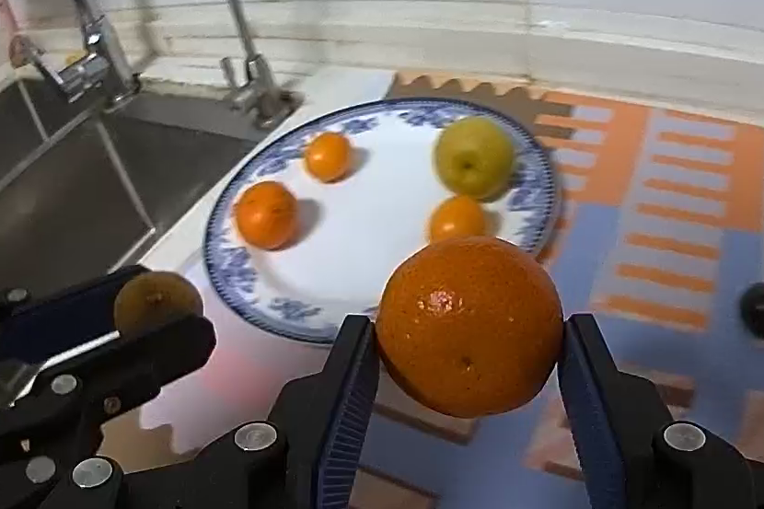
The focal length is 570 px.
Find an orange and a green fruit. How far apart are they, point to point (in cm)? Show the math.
Orange: at (471, 309), depth ≈ 10.9 cm
Green fruit: at (471, 152), depth ≈ 32.3 cm
Gap in the image plane ≈ 4.0 cm
Depth gap = 32.3 − 10.9 = 21.4 cm
Total distance = √(gap in the image plane² + depth gap²) = √(4.0² + 21.4²) = 21.8 cm
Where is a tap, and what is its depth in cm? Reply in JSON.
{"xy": [257, 94], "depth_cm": 46.8}
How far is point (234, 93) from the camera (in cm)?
45.5
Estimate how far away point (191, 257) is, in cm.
33.9
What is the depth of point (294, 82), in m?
0.520
